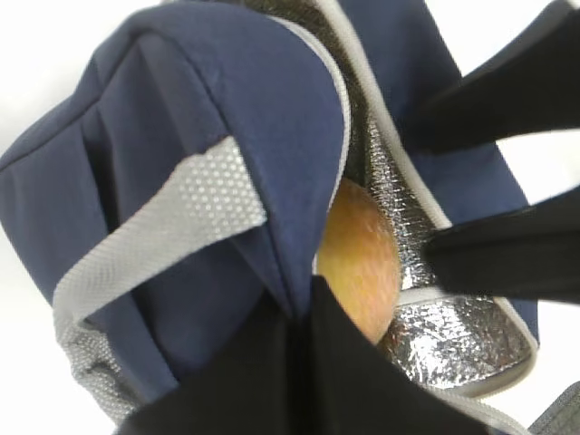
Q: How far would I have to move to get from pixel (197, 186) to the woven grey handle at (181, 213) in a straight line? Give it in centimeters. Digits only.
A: 0.7
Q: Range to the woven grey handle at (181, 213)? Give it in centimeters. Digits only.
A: 9.4
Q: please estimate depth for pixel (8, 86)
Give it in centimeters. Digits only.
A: 30.4
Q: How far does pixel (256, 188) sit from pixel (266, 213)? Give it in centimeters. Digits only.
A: 0.6
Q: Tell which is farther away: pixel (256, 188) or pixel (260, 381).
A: pixel (256, 188)
